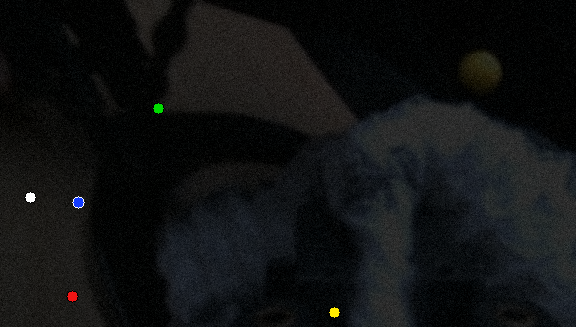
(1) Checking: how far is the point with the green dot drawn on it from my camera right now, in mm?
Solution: About 378 millimeters from the camera.
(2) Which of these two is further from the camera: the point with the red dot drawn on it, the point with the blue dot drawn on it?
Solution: Looks like the point with the blue dot drawn on it.
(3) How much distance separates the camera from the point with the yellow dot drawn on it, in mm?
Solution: Maybe 75 millimeters.
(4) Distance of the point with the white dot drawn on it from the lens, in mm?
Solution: Close to 267 millimeters.
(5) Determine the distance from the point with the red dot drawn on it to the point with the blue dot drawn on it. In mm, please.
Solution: Best guess: 62 millimeters.
